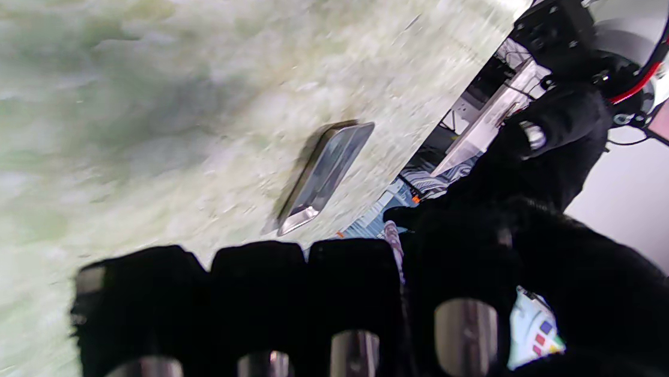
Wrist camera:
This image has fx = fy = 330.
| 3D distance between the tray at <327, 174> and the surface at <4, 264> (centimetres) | 36 |
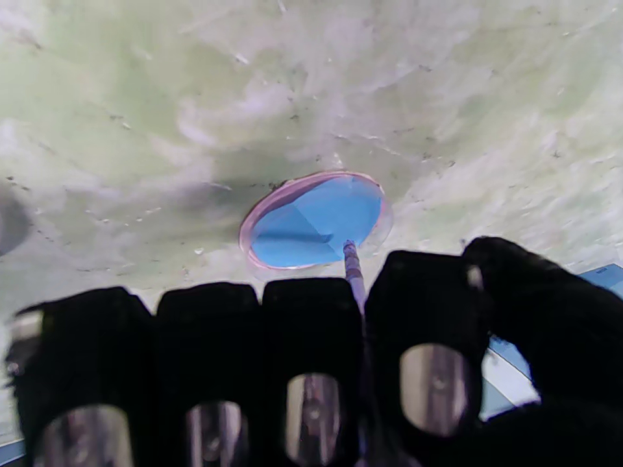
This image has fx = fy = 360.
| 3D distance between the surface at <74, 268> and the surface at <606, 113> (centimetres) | 31 |
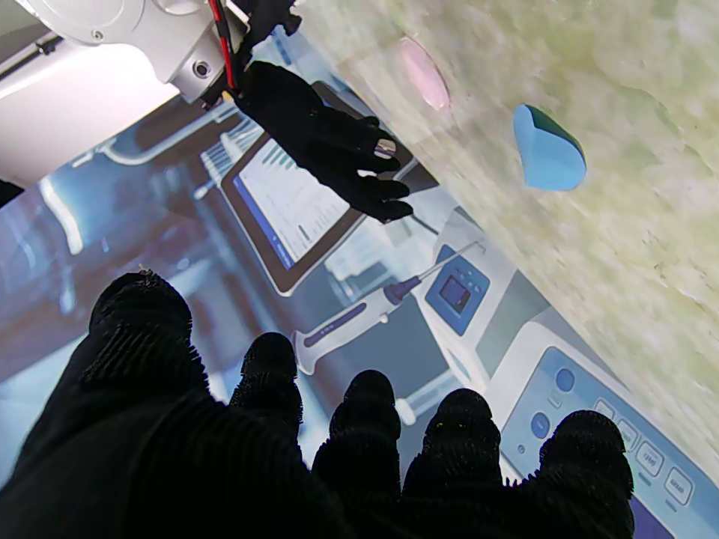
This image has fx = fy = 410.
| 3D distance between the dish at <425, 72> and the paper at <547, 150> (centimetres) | 19 |
